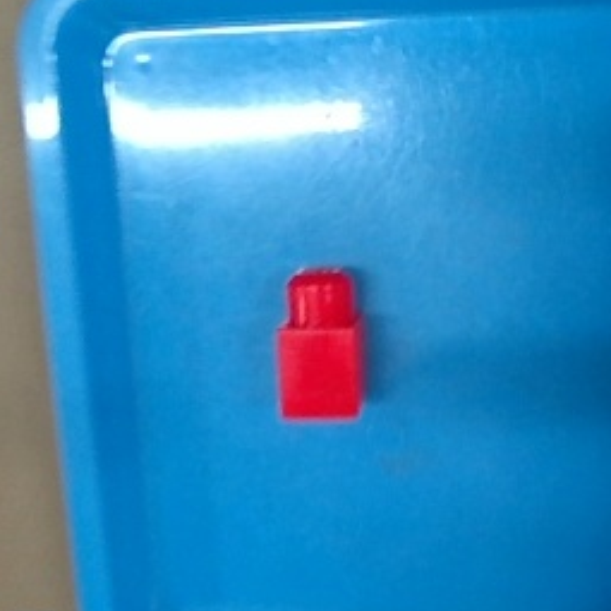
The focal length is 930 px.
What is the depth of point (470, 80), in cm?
36.1
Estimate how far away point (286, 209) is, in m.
0.377
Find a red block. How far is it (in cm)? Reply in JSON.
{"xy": [319, 351], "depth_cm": 35.5}
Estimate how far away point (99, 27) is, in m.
0.357
